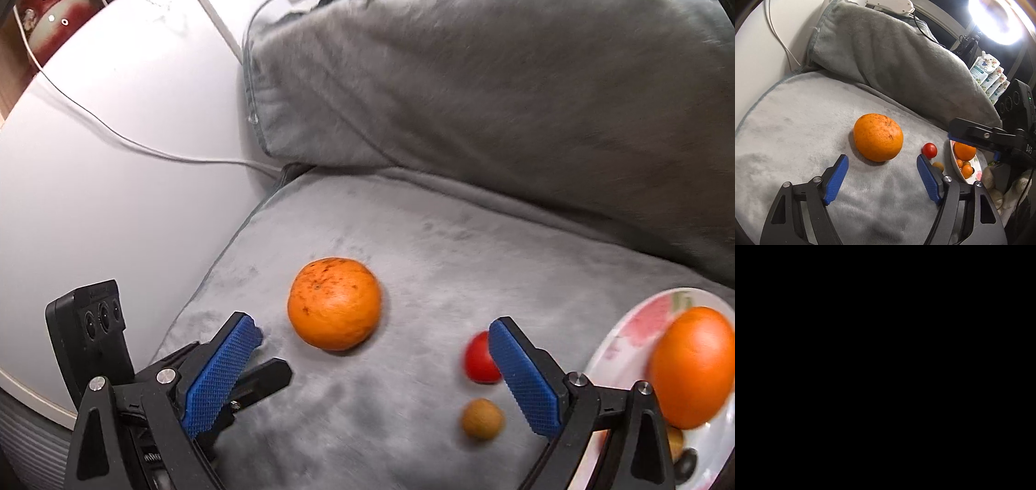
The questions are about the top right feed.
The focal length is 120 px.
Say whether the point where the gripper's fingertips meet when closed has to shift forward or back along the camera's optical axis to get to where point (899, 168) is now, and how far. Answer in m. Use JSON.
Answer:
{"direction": "forward", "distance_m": 0.046}

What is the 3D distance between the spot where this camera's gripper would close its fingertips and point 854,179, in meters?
0.05

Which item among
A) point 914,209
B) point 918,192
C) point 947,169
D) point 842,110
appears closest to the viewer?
point 914,209

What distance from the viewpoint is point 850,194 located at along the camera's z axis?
115 millimetres

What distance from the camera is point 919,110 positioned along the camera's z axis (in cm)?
31.6

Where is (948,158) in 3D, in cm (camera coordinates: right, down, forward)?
(16.9, 8.6, 25.7)

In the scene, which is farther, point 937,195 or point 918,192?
point 918,192

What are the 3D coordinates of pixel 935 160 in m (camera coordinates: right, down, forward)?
(0.117, 0.078, 0.231)

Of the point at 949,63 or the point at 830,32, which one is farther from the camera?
the point at 949,63

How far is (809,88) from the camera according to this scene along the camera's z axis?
19.1 cm

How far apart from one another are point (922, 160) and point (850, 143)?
0.11 m

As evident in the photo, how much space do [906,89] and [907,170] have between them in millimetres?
190

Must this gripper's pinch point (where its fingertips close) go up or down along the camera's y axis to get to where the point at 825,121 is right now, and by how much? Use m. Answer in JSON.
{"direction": "up", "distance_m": 0.040}

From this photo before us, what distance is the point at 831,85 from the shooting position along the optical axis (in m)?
0.23

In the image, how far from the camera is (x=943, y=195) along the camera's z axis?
2.33 inches

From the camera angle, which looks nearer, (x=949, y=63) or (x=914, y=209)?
(x=914, y=209)

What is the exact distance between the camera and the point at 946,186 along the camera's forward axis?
6.4 centimetres

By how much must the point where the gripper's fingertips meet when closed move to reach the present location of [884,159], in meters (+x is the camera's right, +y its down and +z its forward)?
(0.002, 0.012, 0.021)

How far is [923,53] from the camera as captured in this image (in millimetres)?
204

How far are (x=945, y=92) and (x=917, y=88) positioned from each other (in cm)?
7.7

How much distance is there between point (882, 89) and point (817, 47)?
0.19 m

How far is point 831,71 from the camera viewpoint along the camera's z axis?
24.1 cm

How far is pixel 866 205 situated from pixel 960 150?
0.27 m

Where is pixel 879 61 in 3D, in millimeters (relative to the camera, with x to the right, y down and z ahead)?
(-10, -144, 233)

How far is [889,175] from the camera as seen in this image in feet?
0.53

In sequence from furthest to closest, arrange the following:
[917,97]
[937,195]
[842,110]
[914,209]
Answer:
[917,97] > [842,110] > [914,209] > [937,195]

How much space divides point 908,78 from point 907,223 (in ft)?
0.92
